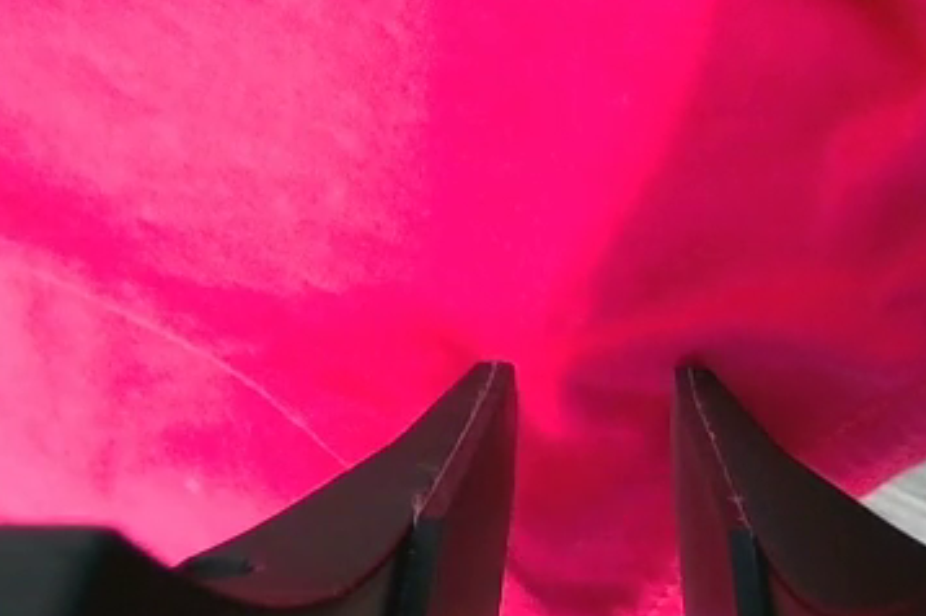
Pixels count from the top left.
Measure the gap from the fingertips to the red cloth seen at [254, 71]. roughly 6.9 centimetres
